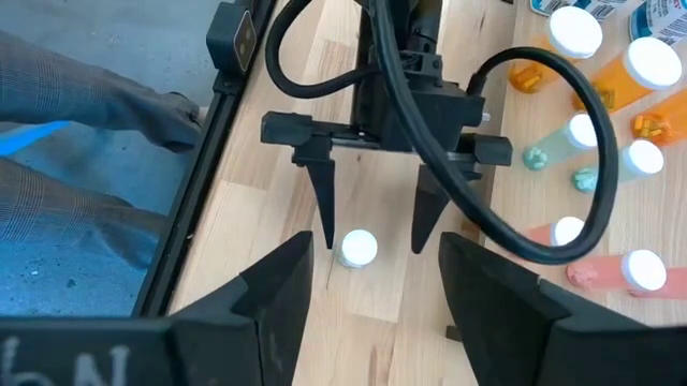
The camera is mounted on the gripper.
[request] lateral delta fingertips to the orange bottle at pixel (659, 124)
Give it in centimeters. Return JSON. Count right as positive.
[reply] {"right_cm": 28.0}
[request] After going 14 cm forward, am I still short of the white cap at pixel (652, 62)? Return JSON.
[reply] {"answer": true}
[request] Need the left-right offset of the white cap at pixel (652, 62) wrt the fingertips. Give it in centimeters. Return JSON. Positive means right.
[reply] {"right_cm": 23.9}
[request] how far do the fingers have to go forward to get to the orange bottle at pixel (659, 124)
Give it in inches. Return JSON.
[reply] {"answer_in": 8.7}
